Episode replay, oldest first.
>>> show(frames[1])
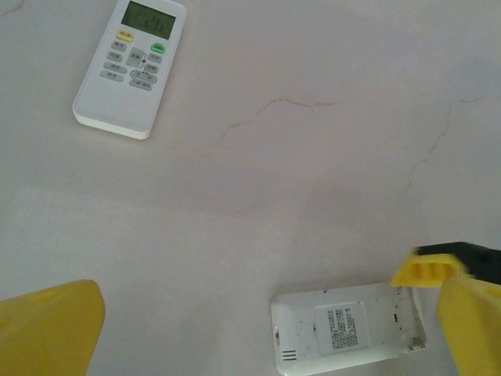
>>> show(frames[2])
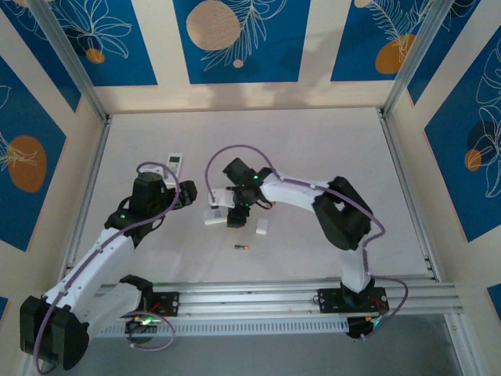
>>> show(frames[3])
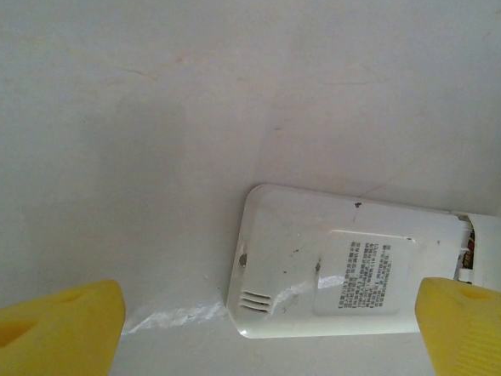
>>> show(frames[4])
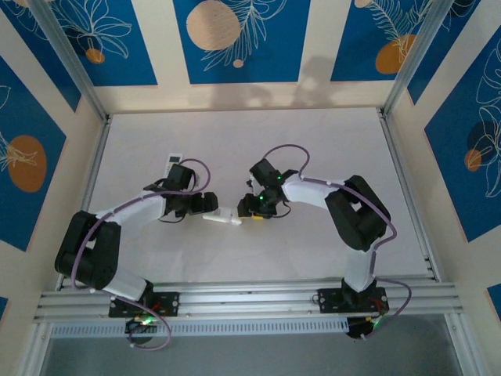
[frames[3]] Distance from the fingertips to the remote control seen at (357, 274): 4.4 cm.
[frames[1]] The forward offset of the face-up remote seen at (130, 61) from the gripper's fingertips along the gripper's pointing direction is 19.1 cm.
